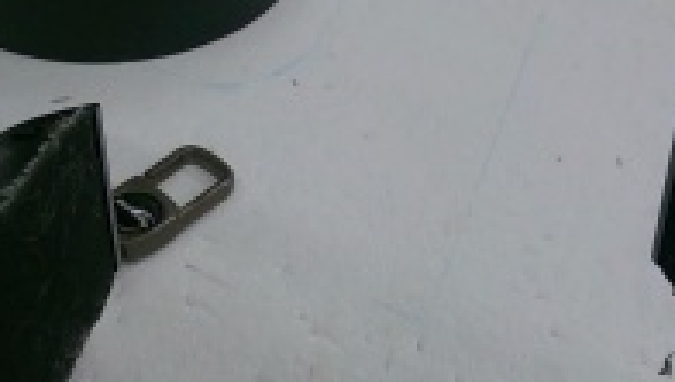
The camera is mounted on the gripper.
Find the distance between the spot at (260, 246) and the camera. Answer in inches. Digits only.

8.3

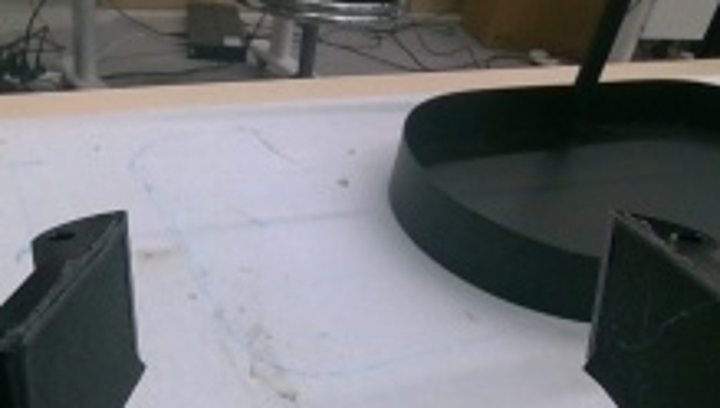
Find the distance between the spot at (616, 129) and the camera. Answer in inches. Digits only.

17.9

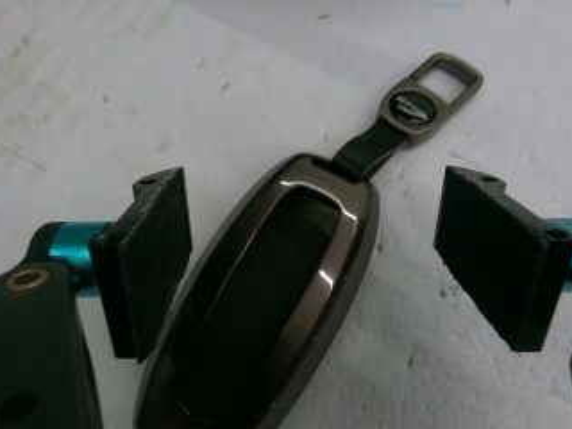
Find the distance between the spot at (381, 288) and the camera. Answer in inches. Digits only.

4.5

